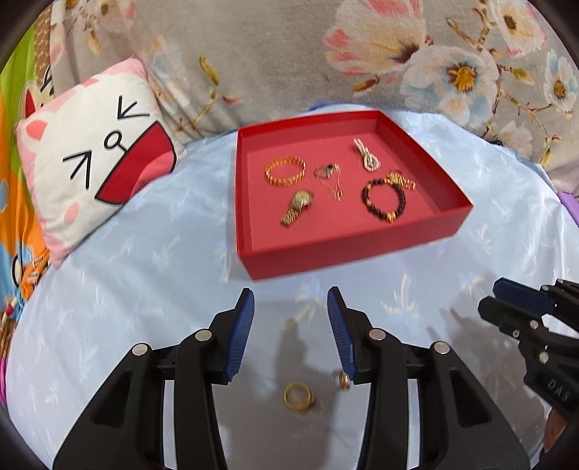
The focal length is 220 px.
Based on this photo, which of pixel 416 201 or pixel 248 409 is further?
pixel 416 201

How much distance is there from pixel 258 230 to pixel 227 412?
0.187 metres

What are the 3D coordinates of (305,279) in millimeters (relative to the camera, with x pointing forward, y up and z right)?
(203, -41, 14)

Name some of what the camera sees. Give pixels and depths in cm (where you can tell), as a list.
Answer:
- grey floral blanket (398,54)
- cat-face pillow (98,163)
- gold watch (298,207): 24.7 cm
- red tray (250,203)
- thin chain (331,179)
- dark bead bracelet (385,198)

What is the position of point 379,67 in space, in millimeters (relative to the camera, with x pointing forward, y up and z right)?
(281, 290, 155)

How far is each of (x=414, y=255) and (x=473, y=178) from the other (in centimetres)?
20.7

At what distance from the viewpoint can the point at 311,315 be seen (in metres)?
0.178

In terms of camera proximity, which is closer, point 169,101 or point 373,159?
point 373,159

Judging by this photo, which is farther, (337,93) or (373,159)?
(337,93)

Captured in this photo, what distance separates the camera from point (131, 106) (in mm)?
289

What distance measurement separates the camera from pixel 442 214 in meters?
0.173

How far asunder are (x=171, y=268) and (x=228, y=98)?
1.129 ft

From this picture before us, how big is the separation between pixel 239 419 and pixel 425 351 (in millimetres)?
138

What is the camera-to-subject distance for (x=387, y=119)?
30.2 cm

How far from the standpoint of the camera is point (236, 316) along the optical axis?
0.090 meters

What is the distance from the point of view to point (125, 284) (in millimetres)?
211

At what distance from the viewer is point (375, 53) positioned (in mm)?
259

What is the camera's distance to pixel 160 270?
22.3cm
